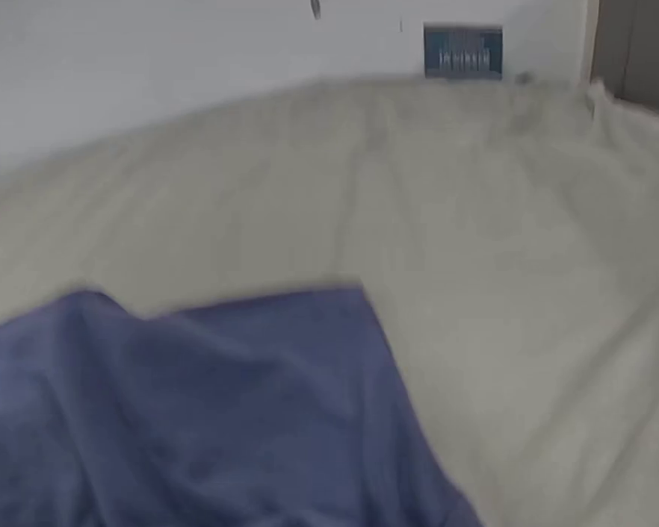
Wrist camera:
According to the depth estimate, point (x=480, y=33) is 84.8 centimeters from the camera.
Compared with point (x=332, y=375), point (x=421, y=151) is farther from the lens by 24.8 centimeters.
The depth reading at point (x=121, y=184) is 54.7 centimeters.
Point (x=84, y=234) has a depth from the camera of 43.8 centimeters.
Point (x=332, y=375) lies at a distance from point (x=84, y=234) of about 36.8 centimeters.
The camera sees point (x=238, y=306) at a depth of 27.8 centimeters.
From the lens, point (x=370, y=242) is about 33.3 centimeters away.
